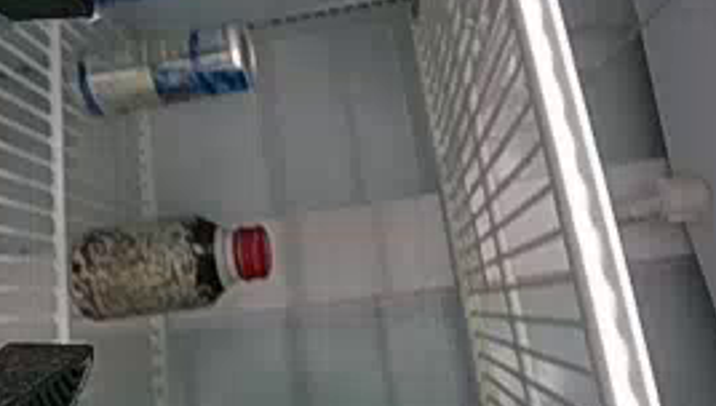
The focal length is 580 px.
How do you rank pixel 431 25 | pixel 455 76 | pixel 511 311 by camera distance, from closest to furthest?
pixel 511 311 < pixel 455 76 < pixel 431 25

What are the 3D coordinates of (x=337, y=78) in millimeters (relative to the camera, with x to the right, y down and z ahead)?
(-21, -125, 577)

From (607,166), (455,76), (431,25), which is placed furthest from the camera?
(607,166)

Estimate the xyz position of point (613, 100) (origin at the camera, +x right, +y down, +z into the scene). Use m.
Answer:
(0.233, -0.095, 0.551)

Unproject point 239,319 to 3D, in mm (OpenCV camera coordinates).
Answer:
(-113, 109, 543)

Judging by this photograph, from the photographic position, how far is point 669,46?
0.50 meters

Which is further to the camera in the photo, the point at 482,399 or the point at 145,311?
the point at 482,399

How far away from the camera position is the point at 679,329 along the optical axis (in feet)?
1.69

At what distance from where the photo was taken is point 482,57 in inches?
12.28

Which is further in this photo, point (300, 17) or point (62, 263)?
point (300, 17)

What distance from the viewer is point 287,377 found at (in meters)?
0.54

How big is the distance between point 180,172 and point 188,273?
0.22 m

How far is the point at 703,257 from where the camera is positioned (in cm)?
49.5

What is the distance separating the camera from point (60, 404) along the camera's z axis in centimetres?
14.6

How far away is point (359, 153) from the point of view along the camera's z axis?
1.851 feet

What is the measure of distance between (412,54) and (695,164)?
0.854 feet

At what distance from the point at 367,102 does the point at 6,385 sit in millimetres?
470

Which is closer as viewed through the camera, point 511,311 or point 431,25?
point 511,311

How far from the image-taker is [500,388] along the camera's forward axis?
42.9 cm

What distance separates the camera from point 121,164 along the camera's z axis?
0.52m

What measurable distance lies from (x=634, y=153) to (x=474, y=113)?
10.01 inches

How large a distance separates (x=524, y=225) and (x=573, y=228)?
32.5 cm

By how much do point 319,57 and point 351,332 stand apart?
27.1 cm
